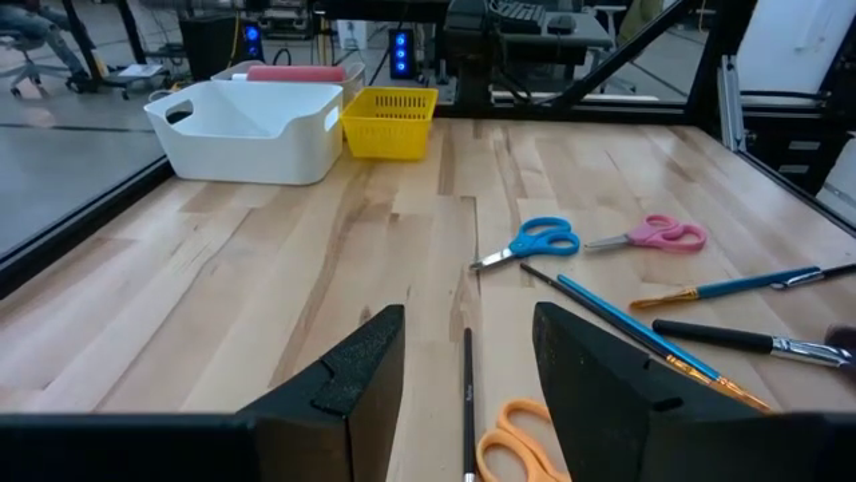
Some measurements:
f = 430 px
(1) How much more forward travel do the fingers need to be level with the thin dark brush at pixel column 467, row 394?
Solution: Approx. 11cm.
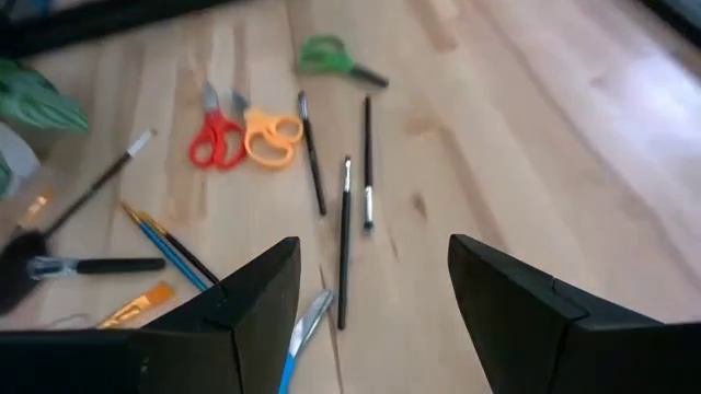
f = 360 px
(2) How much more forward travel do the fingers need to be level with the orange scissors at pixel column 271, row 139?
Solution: Approx. 24cm.
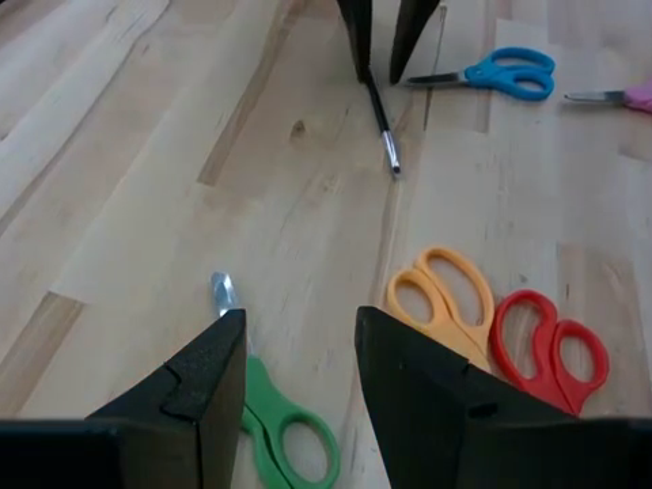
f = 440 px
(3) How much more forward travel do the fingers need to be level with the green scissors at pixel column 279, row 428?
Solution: Approx. 6cm.
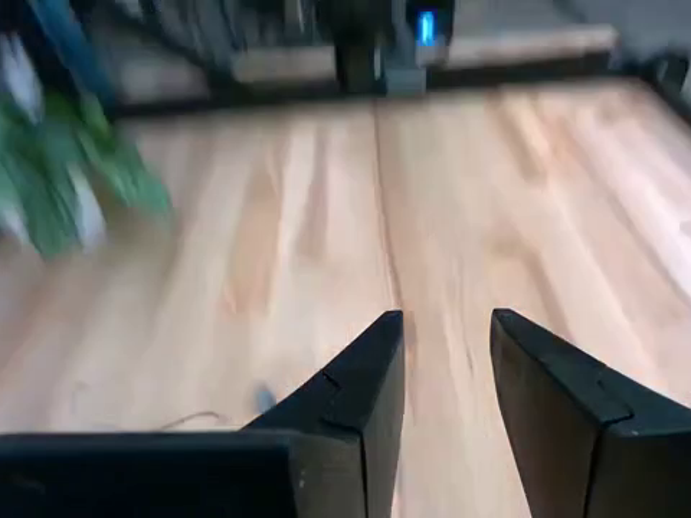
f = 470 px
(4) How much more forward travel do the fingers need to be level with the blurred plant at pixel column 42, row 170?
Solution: Approx. 26cm.
